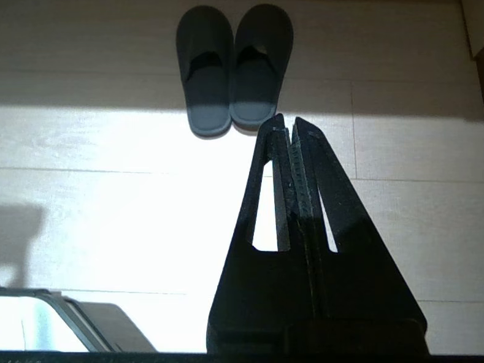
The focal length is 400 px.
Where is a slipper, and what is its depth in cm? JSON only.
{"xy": [203, 35], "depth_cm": 73.0}
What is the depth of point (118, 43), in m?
0.787
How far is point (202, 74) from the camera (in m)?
0.741
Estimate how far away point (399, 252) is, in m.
0.653
